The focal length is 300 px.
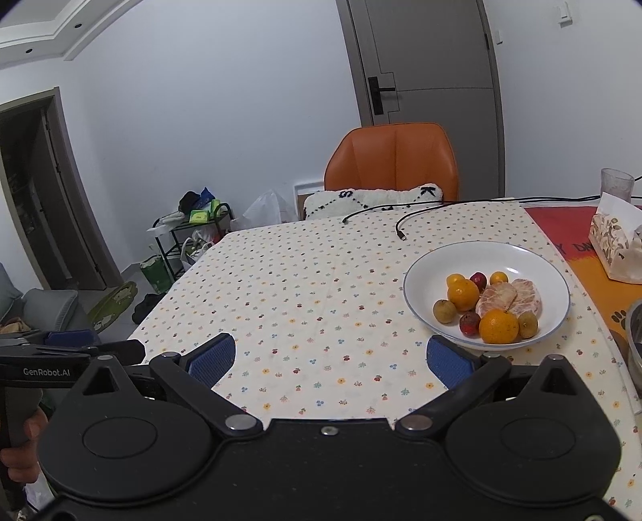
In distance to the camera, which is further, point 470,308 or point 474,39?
point 474,39

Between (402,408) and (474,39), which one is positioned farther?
(474,39)

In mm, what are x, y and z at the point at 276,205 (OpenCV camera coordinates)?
(-321, -354, 1759)

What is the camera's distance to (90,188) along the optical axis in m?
2.005

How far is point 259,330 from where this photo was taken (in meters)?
0.389

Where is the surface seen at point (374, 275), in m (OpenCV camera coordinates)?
(0.067, 0.017, 0.449)

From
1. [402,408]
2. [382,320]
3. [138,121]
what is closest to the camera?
[402,408]

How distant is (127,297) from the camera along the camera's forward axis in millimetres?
2132

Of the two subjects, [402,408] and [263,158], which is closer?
[402,408]

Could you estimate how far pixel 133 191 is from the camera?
210.1cm

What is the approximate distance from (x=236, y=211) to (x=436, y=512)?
7.195 feet

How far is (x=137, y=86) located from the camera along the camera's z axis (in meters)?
1.628

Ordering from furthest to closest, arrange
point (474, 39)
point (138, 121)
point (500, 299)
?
point (138, 121) > point (474, 39) > point (500, 299)

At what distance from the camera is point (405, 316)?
35.8 centimetres

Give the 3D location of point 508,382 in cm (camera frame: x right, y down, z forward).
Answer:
(5.4, 3.6, 7.4)

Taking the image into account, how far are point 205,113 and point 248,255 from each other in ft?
5.425

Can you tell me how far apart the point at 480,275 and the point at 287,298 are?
0.897 feet

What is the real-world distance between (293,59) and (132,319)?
2.022 meters

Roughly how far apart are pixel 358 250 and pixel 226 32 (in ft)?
6.119

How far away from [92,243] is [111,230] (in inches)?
9.25

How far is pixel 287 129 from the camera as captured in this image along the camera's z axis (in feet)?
5.687

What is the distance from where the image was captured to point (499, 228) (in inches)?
19.67

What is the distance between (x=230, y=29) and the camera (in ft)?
4.594
